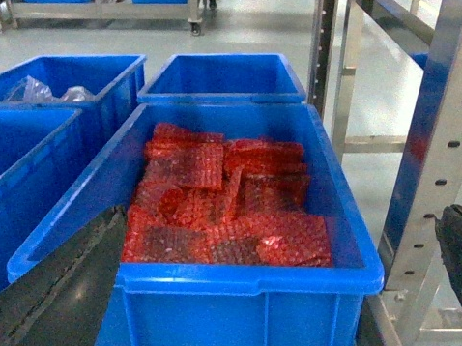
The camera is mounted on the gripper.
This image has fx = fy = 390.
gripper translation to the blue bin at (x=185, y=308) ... 68 mm left; 259 mm down; 153 mm forward
